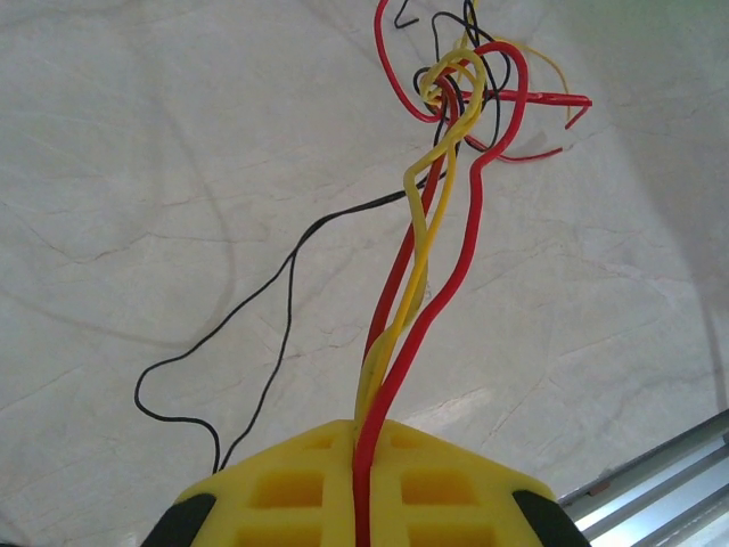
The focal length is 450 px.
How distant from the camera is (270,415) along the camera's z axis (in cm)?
24.6

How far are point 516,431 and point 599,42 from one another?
29.6 cm

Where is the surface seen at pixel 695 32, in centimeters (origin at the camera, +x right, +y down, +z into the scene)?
(28.4, -20.4, 37.4)

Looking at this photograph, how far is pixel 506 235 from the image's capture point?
302 mm

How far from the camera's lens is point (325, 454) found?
0.246 ft

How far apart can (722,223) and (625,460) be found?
0.216 meters

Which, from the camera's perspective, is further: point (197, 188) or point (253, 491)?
point (197, 188)

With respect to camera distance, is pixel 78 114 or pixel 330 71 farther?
pixel 330 71

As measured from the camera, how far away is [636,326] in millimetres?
336

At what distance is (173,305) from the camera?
23.3 cm

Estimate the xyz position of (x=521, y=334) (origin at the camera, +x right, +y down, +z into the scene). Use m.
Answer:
(0.110, 0.040, 0.302)

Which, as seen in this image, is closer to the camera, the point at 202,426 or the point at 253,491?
the point at 253,491

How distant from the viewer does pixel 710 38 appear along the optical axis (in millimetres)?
380

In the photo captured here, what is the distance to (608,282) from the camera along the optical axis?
329 mm

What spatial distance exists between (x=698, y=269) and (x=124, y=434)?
16.82 inches

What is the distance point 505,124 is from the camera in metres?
0.306

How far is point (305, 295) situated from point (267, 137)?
9.2 cm
